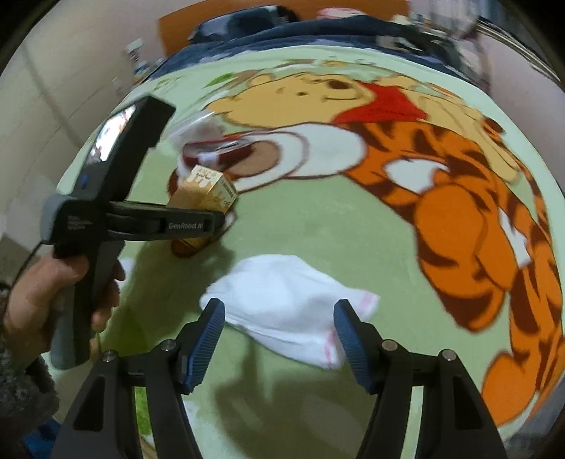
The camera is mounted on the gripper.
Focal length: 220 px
The actual distance between the blanket @ (318, 226) and pixel (373, 128) is close to 202 millimeters.
Along the camera's viewing axis, the blanket @ (318, 226) is 221 millimeters out.
Pixel (242, 148) and pixel (317, 177) sit about 112 millimeters from each other.
The segment joining pixel (225, 355) and pixel (91, 267) has a length of 132 millimeters.
The z-distance from the camera to pixel (120, 305) is 208 millimeters.
Out of pixel (225, 355) and pixel (242, 148), closest to the camera is pixel (225, 355).
